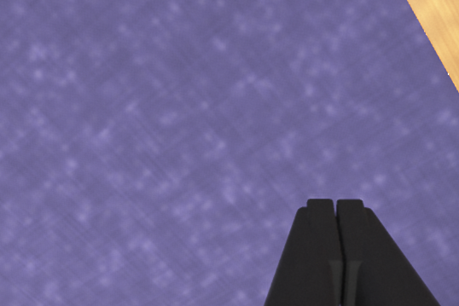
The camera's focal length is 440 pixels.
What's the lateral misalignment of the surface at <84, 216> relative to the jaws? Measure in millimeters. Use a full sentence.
Relative to the jaws, the side-to-side position of the surface at <84, 216> is 138 millimetres to the left.
